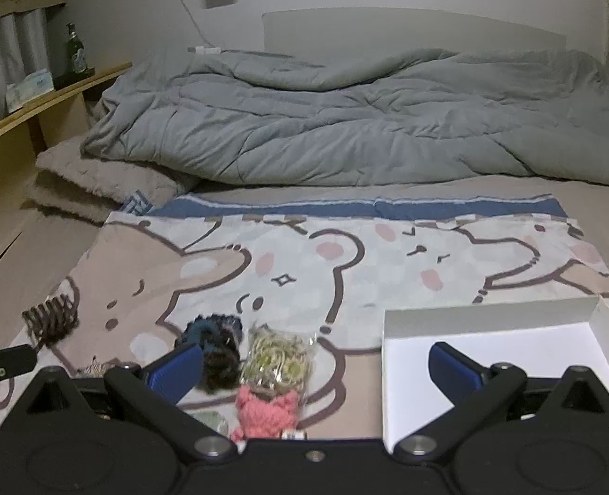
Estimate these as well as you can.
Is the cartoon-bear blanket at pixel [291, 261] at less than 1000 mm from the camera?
yes
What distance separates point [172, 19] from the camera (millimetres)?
approx. 1064 mm
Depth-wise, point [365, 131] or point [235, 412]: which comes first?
point [235, 412]
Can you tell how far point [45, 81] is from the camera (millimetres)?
approx. 815 mm
